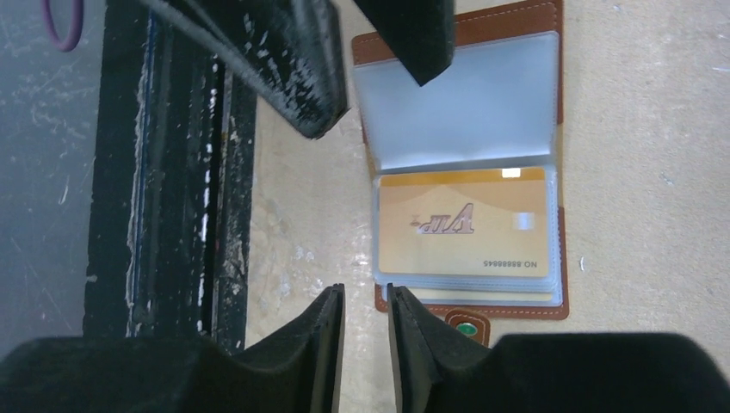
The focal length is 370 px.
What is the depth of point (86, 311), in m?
0.294
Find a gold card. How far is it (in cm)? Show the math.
Pixel: (462, 219)
Edge pixels: (379, 227), (546, 221)
Span in the image = √((546 − 379)² + (227 − 221)²) = 167 px
Physical span ≈ 8.6 cm
Depth = focal length × physical span / span in the image = 370 × 8.6 / 167 = 19.1 cm
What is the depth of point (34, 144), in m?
0.320
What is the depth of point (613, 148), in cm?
18.8
